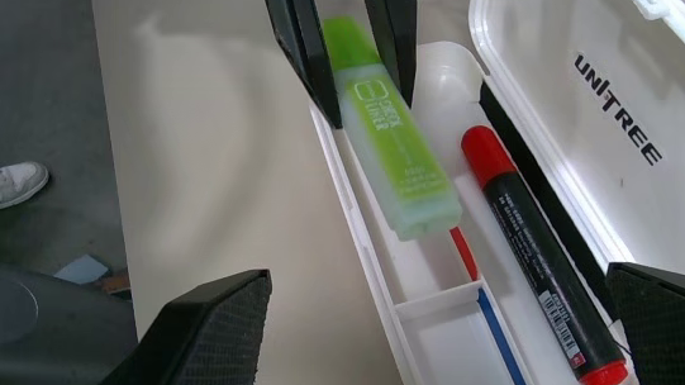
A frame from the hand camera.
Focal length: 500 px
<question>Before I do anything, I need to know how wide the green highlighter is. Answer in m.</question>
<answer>Something like 0.023 m.</answer>
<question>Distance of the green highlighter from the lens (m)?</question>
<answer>0.163 m.</answer>
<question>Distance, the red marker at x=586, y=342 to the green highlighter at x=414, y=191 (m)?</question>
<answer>They're about 0.083 m apart.</answer>
